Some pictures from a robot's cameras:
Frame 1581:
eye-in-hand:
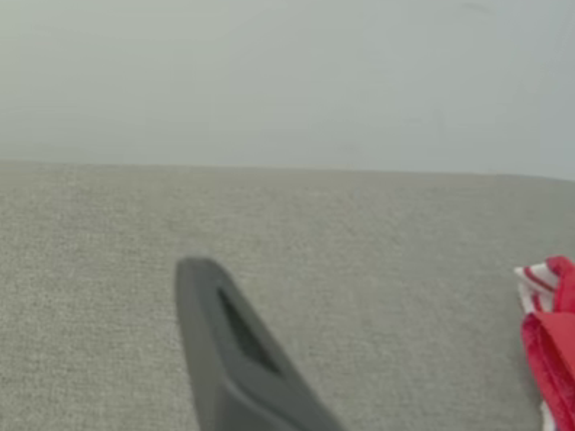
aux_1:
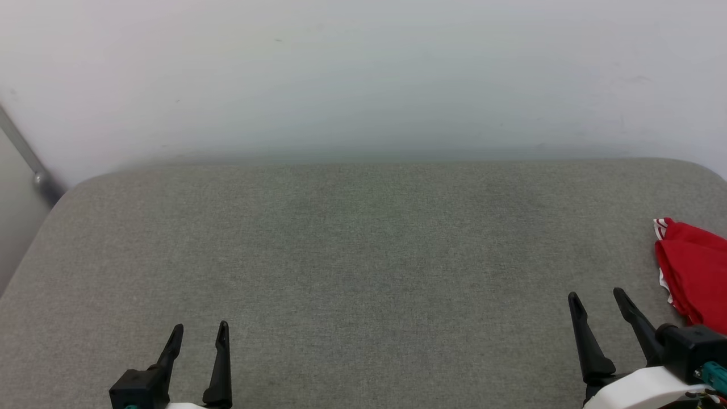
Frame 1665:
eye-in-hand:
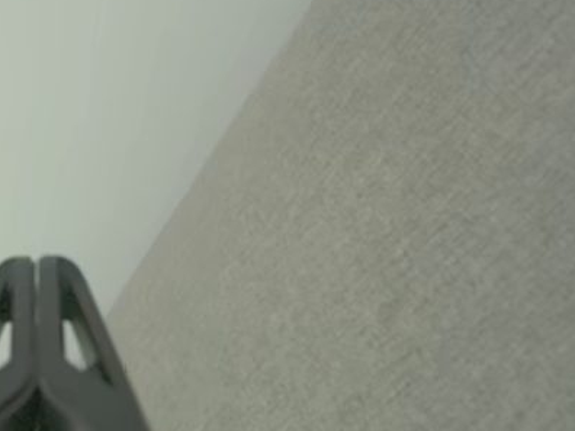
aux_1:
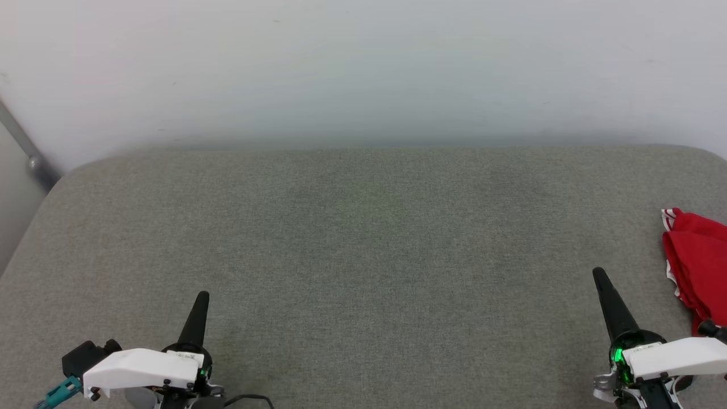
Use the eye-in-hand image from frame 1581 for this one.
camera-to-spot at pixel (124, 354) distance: 0.322m
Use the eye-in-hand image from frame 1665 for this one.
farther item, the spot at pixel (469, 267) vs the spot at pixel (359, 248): the spot at pixel (359, 248)
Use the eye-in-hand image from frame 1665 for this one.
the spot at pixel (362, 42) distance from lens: 0.348m
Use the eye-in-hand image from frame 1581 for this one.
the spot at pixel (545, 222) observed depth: 0.507m
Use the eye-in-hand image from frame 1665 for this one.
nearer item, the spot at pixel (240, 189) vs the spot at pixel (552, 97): the spot at pixel (552, 97)
